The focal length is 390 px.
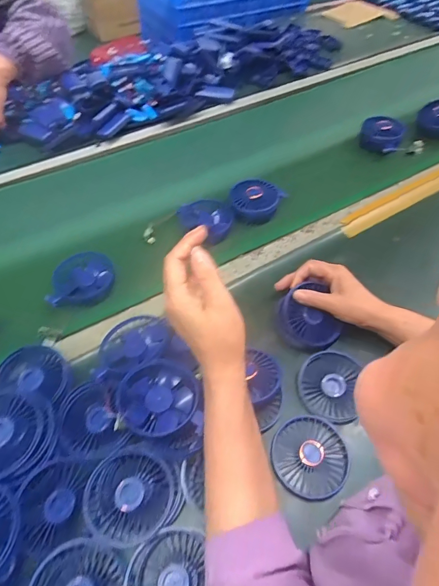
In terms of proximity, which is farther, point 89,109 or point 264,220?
point 89,109

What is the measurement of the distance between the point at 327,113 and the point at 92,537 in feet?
3.29

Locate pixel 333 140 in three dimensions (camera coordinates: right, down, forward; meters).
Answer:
(0.300, -0.401, 0.979)

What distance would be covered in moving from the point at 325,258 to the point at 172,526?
1.389 ft

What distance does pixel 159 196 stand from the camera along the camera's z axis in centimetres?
83.3

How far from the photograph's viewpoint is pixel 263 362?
0.52 meters

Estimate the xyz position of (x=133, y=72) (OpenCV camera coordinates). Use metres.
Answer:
(-0.191, -0.496, 0.836)

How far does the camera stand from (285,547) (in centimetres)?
36.2

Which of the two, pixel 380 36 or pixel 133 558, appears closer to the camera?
pixel 133 558

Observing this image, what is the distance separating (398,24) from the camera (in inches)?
44.98

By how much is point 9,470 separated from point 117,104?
742mm

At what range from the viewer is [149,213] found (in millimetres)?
825

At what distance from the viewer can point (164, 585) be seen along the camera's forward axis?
1.241 ft

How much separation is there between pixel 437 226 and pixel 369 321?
27.3 cm

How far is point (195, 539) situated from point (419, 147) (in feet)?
2.62

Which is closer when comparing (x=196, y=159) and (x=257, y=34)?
(x=196, y=159)

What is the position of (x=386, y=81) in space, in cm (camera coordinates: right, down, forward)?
(45.3, -57.5, 99.8)

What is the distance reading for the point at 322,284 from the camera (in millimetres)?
529

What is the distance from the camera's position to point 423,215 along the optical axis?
65.6 cm

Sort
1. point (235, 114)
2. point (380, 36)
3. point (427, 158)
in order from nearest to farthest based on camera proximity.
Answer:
point (427, 158)
point (235, 114)
point (380, 36)

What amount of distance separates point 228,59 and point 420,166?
0.56 m

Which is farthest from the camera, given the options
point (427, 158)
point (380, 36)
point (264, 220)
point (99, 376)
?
point (380, 36)

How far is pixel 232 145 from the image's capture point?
0.88m
